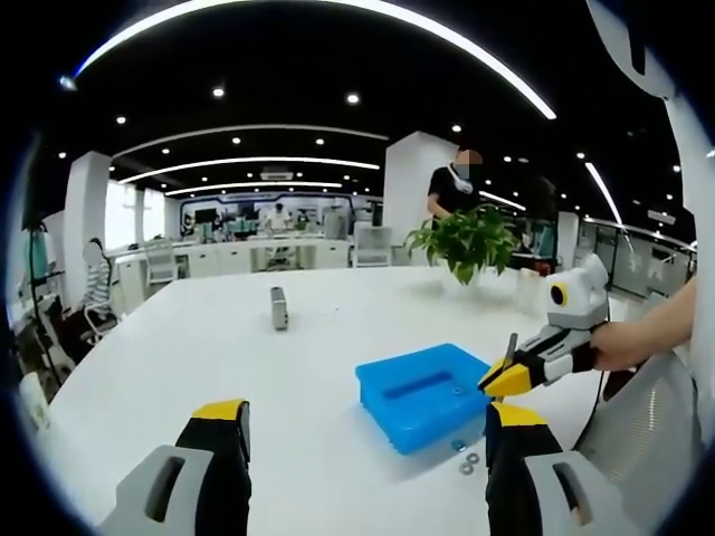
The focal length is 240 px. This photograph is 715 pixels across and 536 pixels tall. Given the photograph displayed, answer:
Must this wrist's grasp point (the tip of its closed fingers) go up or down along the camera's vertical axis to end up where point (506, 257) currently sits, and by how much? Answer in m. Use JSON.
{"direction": "up", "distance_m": 0.167}

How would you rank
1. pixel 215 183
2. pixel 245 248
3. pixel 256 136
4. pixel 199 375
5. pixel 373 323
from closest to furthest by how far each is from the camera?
pixel 199 375 → pixel 373 323 → pixel 245 248 → pixel 256 136 → pixel 215 183

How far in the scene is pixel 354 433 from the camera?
9.30 inches

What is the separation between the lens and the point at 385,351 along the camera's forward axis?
42.8 centimetres

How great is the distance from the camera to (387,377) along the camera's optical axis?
0.302m

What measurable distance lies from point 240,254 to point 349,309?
2212 mm

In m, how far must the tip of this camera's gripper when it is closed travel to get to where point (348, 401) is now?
0.201

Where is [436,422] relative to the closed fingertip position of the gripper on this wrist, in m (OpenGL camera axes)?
(0.063, -0.077, -0.092)

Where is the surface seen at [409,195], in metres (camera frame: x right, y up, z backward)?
(0.549, 1.359, -3.178)

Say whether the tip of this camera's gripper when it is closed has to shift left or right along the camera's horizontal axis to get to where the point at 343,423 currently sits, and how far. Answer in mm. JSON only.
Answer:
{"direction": "left", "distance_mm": 37}

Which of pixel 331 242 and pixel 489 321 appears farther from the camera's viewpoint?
pixel 331 242

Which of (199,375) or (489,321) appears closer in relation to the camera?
(199,375)

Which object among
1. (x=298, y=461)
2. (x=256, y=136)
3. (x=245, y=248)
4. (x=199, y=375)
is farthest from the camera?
(x=256, y=136)

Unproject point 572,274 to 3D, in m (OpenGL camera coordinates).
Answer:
(0.217, 0.017, -0.185)

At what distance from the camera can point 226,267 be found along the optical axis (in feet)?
7.394

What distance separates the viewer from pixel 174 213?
431.3 cm

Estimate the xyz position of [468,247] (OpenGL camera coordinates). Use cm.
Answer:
(30.1, 13.3, -67.8)

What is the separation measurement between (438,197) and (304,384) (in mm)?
1659

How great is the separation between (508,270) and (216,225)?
18.912 feet

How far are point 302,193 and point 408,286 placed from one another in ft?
16.134

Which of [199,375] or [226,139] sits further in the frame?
[226,139]

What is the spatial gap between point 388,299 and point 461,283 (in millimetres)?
250

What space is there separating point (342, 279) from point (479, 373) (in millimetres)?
730

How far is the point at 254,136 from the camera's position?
10.478 feet

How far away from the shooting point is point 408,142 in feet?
9.970

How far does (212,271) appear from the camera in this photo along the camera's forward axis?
7.216 ft

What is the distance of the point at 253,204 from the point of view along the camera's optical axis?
475.7 centimetres
